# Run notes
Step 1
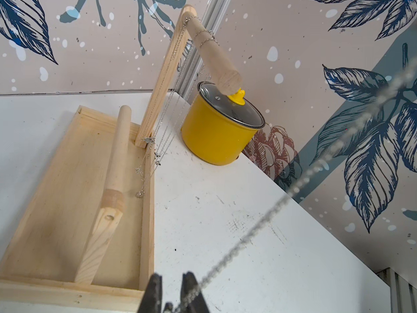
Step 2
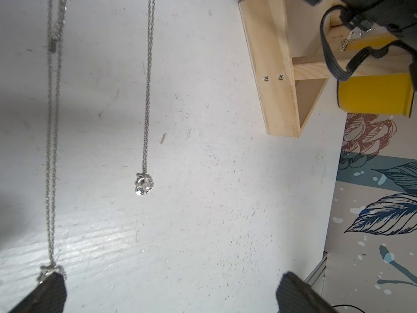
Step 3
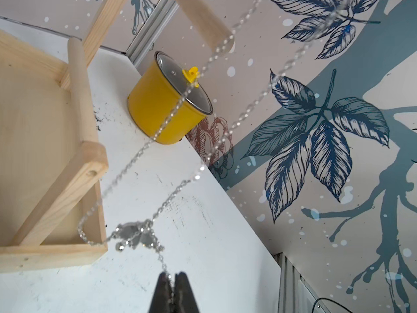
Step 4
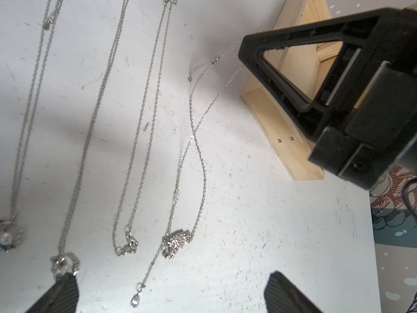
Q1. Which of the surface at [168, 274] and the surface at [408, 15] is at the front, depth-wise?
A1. the surface at [408, 15]

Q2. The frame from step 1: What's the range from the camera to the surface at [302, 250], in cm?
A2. 48.1 cm

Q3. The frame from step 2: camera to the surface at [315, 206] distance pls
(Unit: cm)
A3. 56.6 cm

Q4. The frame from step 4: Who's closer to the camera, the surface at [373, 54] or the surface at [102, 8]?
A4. the surface at [373, 54]

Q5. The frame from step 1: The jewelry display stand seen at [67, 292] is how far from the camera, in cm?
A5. 19.3 cm

